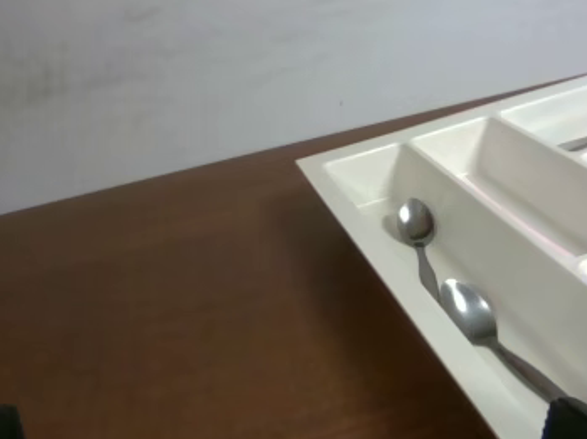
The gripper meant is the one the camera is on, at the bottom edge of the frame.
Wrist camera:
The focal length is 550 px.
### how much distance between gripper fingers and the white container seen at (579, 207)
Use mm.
358 mm.

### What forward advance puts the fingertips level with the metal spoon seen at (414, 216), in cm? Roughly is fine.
32 cm.

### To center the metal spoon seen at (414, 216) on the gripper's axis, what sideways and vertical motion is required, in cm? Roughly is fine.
10 cm to the right, then 10 cm down.

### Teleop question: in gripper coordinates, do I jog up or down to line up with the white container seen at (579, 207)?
Down.

